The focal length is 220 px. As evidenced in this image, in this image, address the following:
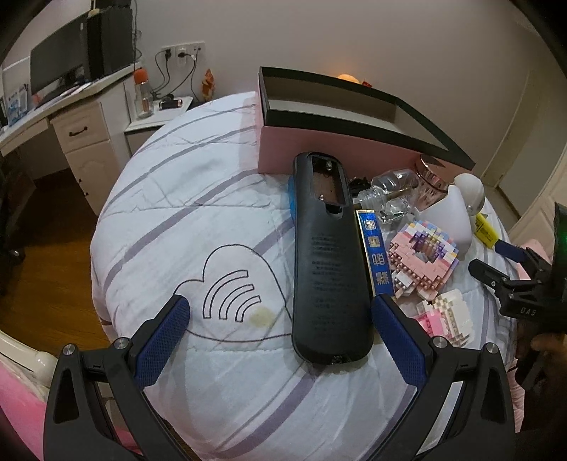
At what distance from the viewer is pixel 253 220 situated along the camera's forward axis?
150 mm

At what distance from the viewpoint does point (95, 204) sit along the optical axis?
0.86 metres

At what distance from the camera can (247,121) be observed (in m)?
0.25

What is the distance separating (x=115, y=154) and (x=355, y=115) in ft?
3.06

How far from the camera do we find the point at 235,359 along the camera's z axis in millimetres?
93

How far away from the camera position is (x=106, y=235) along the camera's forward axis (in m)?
0.13

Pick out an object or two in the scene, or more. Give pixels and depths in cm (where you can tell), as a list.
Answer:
- white desk (85, 121)
- orange cap (140, 76): 64.5 cm
- black tower (110, 43)
- yellowish stain (261, 316): 10.9 cm
- blue-gold box (376, 256): 12.5 cm
- low cabinet beneath wall sockets (152, 122): 80.1 cm

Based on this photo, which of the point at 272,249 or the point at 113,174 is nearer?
the point at 272,249

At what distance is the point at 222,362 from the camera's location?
0.297 ft

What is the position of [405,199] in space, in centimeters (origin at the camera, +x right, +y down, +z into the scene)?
(11.3, -3.0, 17.0)

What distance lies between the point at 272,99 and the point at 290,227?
0.27m

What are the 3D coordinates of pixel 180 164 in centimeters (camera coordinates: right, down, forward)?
(-8.9, -6.3, 17.9)

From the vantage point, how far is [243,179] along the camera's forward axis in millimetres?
175

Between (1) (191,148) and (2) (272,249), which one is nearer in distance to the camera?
(2) (272,249)

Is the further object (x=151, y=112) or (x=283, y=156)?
(x=151, y=112)

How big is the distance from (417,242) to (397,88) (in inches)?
64.98

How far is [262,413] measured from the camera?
7.7cm

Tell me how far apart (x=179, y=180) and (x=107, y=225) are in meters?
0.07
